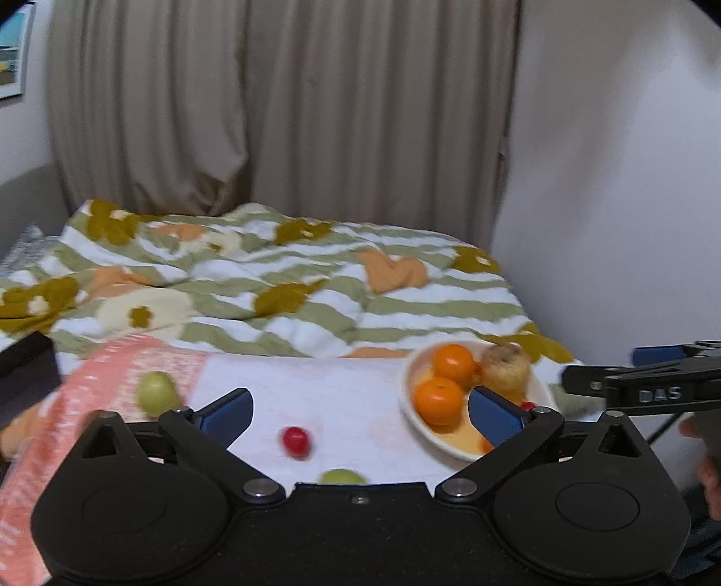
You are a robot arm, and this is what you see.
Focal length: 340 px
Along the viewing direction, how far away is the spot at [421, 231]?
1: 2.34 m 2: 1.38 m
2
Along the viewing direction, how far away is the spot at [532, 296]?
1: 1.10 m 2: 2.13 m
1
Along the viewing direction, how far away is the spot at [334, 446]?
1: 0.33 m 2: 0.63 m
1
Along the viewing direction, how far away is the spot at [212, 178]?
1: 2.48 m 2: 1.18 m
2
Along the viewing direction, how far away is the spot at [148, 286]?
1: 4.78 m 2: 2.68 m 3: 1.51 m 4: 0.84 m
4
